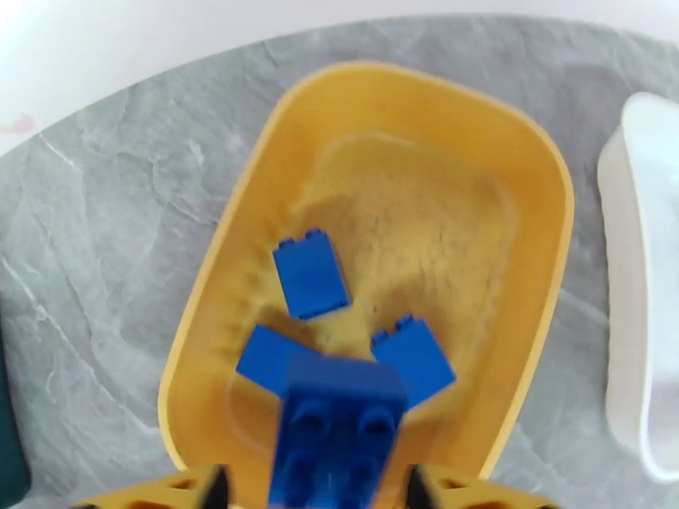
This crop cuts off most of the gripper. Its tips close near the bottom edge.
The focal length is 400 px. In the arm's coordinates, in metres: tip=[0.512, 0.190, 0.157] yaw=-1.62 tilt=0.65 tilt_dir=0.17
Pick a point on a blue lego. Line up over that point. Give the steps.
Blue lego: pixel (412, 348)
Going straight down, the gripper lands at: (357, 405)
Gap right in the image ≈ 0.030 m
Gap up in the image ≈ 0.035 m
Image right, in the arm's axes = (cos(yaw), sin(yaw)) = (cos(-1.62), sin(-1.62)) = (-0.049, -0.999)
Image up, in the arm's axes = (-sin(yaw), cos(yaw)) = (0.999, -0.049)
Move = gap right * image right + gap up * image up = 0.030 * (-0.049, -0.999) + 0.035 * (0.999, -0.049) = (0.033, -0.032) m
New position = tip + move = (0.512, 0.190) + (0.033, -0.032) = (0.545, 0.158) m
Length of the move = sqrt(0.033^2 + (-0.032)^2) = 0.046 m
Lined up before the move (within 0.02 m)? 0.046 >= 0.02, so no
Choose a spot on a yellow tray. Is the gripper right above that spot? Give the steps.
Yellow tray: pixel (438, 190)
Going straight down, the gripper lands at: (357, 405)
Gap right in the image ≈ 0.054 m
Gap up in the image ≈ 0.130 m
Image right, in the arm's axes = (cos(yaw), sin(yaw)) = (cos(-1.62), sin(-1.62)) = (-0.049, -0.999)
Image up, in the arm's axes = (-sin(yaw), cos(yaw)) = (0.999, -0.049)
Move = gap right * image right + gap up * image up = 0.054 * (-0.049, -0.999) + 0.130 * (0.999, -0.049) = (0.127, -0.060) m
New position = tip + move = (0.512, 0.190) + (0.127, -0.060) = (0.639, 0.130) m
Length of the move = sqrt(0.127^2 + (-0.060)^2) = 0.140 m
Lined up (within 0.02 m)? 0.140 >= 0.02, so no
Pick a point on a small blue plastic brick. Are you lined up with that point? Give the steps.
Small blue plastic brick: pixel (308, 268)
Going straight down, the gripper lands at: (357, 405)
Gap right in the image ≈ -0.023 m
Gap up in the image ≈ 0.077 m
Image right, in the arm's axes = (cos(yaw), sin(yaw)) = (cos(-1.62), sin(-1.62)) = (-0.049, -0.999)
Image up, in the arm's axes = (-sin(yaw), cos(yaw)) = (0.999, -0.049)
Move = gap right * image right + gap up * image up = -0.023 * (-0.049, -0.999) + 0.077 * (0.999, -0.049) = (0.078, 0.019) m
New position = tip + move = (0.512, 0.190) + (0.078, 0.019) = (0.590, 0.209) m
Length of the move = sqrt(0.078^2 + 0.019^2) = 0.080 m
Lined up (within 0.02 m)? 0.080 >= 0.02, so no
